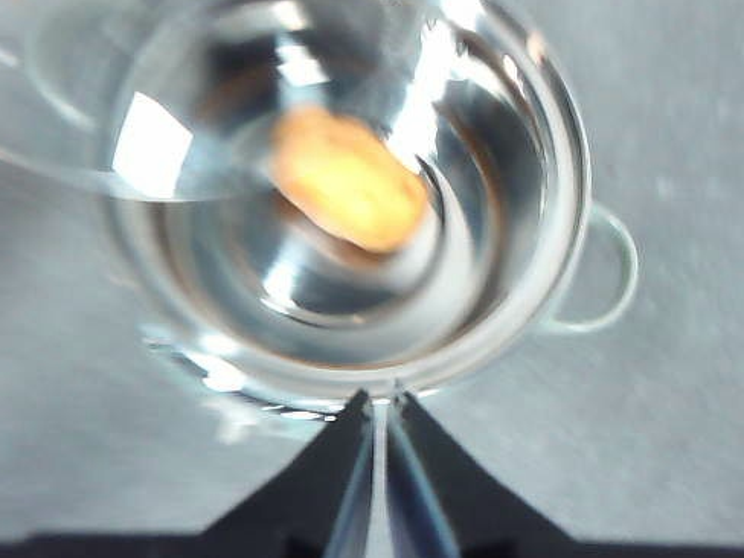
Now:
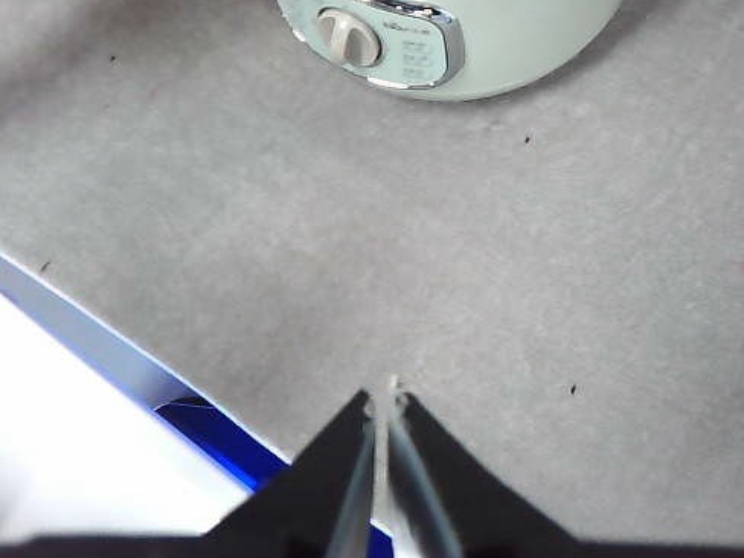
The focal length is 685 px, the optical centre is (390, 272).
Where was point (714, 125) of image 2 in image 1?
[612, 420]
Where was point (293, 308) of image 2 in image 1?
out of view
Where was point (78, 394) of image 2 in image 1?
out of view
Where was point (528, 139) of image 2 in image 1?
hidden
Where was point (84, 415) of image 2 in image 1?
out of view
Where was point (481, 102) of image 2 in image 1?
hidden
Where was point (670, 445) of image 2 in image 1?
out of view
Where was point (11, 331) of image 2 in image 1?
out of view
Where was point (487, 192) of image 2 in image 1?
hidden
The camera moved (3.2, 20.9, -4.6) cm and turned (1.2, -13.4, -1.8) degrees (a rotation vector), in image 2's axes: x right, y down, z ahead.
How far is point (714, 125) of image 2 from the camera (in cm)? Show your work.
In image 1: (612, 420)
Lens distortion: small
With the camera's turn undone = (612, 420) rotated by (-1.2, 13.4, 1.8) degrees = (803, 463)
Disparity in y = 463 − 125 = 338 px
Pixels from centre = 463 − 272 = 191 px
Depth = (focal length × move down − pixels from centre × move ahead) / disparity = (685 × 20.9 − 191 × (-4.6)) / 338 = (14316.5 − (-878.6)) / 338 = 15195.1 / 338 = 45.0 cm
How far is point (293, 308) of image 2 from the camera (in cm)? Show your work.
In image 1: out of view, so can't triangulate
Depth ≈ 44.0 cm
